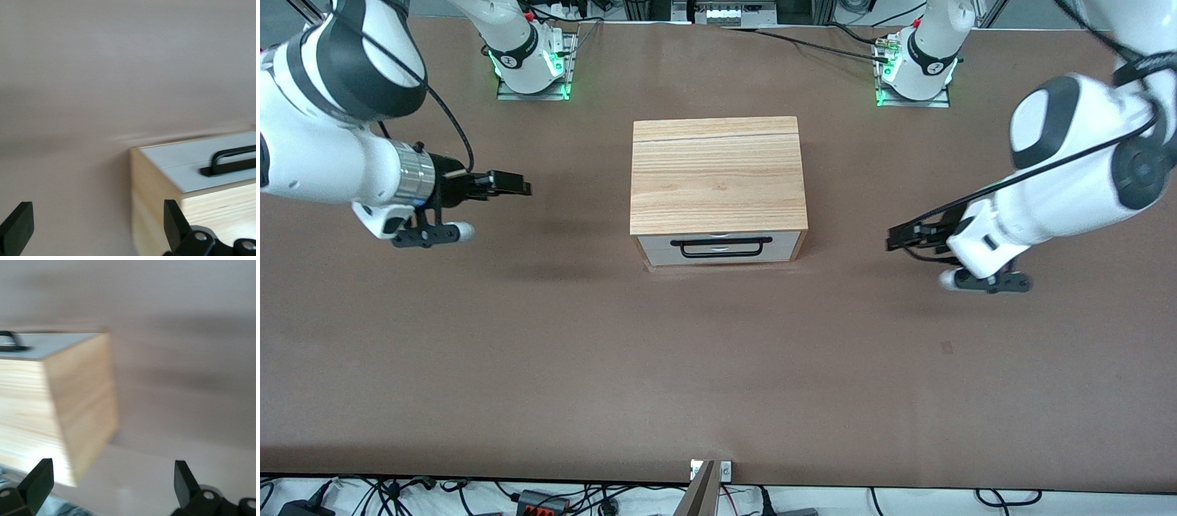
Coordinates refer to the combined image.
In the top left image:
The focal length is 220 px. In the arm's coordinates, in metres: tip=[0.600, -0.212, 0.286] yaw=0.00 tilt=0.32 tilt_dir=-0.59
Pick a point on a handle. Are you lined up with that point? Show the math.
Handle: at (249, 157)
Where the gripper would land: (68, 116)
Gap right in the picture ≈ 0.303 m
Gap up in the picture ≈ -0.067 m
Picture right, in the arm's axes = (cos(yaw), sin(yaw)) = (cos(0.00), sin(0.00)) = (1.000, 0.000)
Picture up, in the arm's axes = (-sin(yaw), cos(yaw)) = (0.000, 1.000)
Move = gap right × picture right + gap up × picture up = 0.303 × (1.000, 0.000) + (-0.067) × (0.000, 1.000) = (0.303, -0.067) m
Goal = tip + move = (0.600, -0.212) + (0.303, -0.067) = (0.903, -0.279) m
Length of the move = √(0.303² + (-0.067)²) = 0.310 m
Lined up (within 0.02 m)? 0.310 ≥ 0.02, so no
